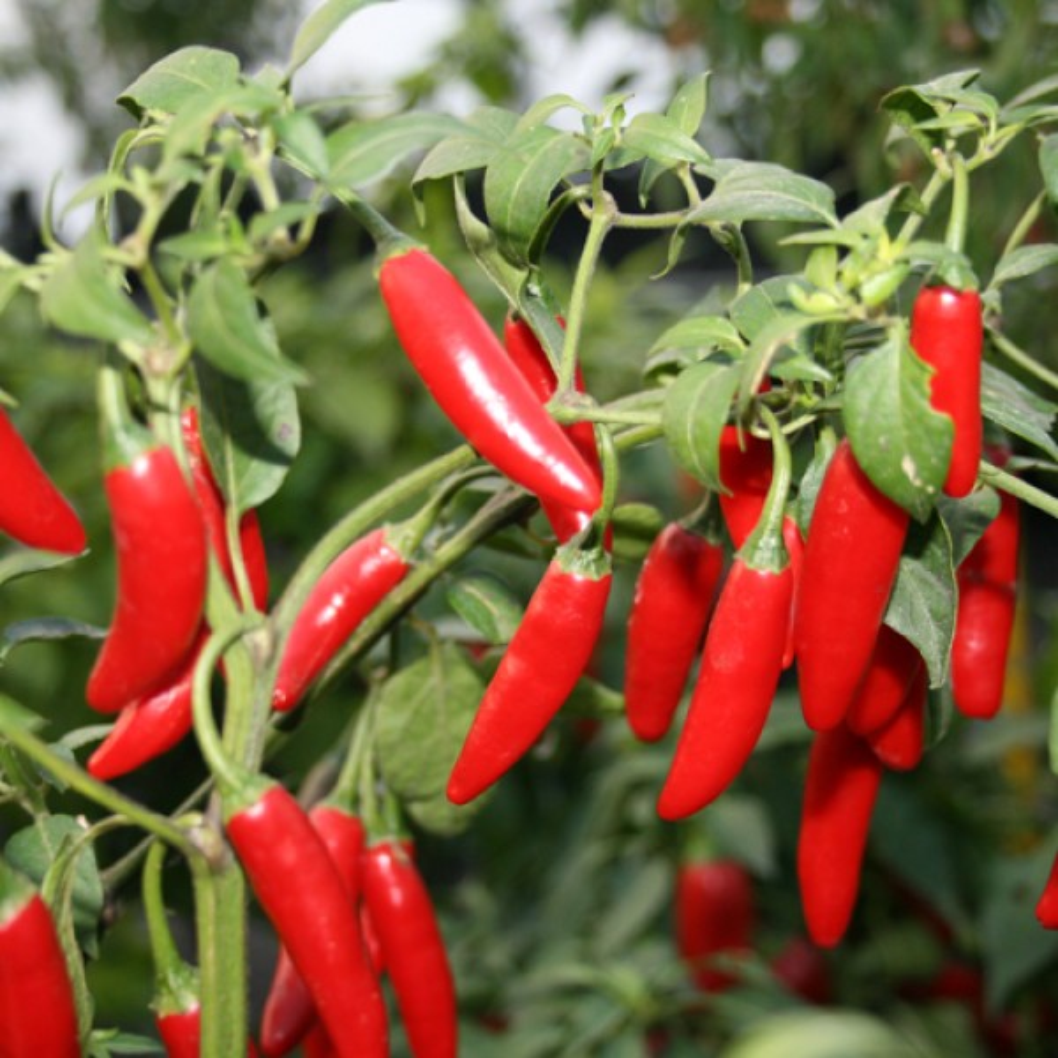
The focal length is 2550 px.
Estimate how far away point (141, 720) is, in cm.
53.7
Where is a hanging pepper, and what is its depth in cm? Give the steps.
Pixel: (736, 658)
Opposite edges: (690, 813), (771, 415)
Apparent span = √((771 − 690)² + (813 − 415)²) = 406 px
Physical span ≈ 8.4 cm
Distance from the camera = focal length × physical span ÷ apparent span = 2550 × 8.4 ÷ 406 = 52.8 cm
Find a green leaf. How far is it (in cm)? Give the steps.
Pixel: (898, 424)
Opposite edges: (879, 346), (921, 521)
Apparent span = √((921 − 879)² + (521 − 346)²) = 180 px
Physical span ≈ 3.4 cm
Distance from the camera = focal length × physical span ÷ apparent span = 2550 × 3.4 ÷ 180 = 48.2 cm
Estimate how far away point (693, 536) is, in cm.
58.4
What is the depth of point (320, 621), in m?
0.561
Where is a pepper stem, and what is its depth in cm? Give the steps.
Pixel: (774, 506)
Opposite edges: (764, 568), (769, 408)
Apparent span = √((769 − 764)² + (568 − 408)²) = 160 px
Physical span ≈ 3.3 cm
Distance from the camera = focal length × physical span ÷ apparent span = 2550 × 3.3 ÷ 160 = 52.6 cm
